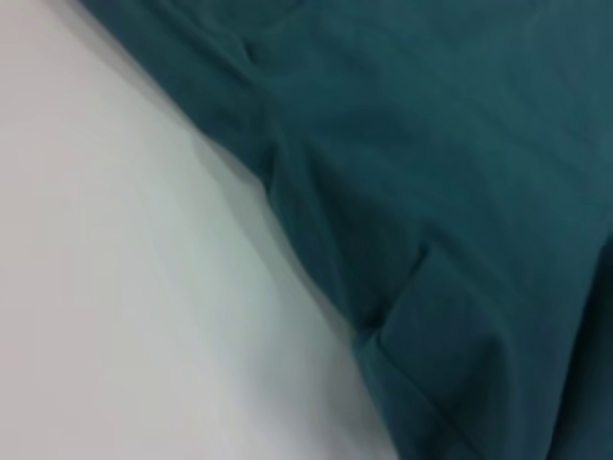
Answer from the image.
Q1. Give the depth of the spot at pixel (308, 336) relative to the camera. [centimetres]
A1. 23.4 centimetres

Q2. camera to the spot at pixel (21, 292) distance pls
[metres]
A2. 0.216 metres

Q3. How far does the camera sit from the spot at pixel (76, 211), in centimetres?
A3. 23.2 centimetres

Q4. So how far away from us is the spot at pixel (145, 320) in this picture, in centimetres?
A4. 22.2 centimetres

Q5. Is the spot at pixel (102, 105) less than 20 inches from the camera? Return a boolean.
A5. true

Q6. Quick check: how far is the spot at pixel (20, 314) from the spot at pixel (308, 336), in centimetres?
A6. 10.7 centimetres

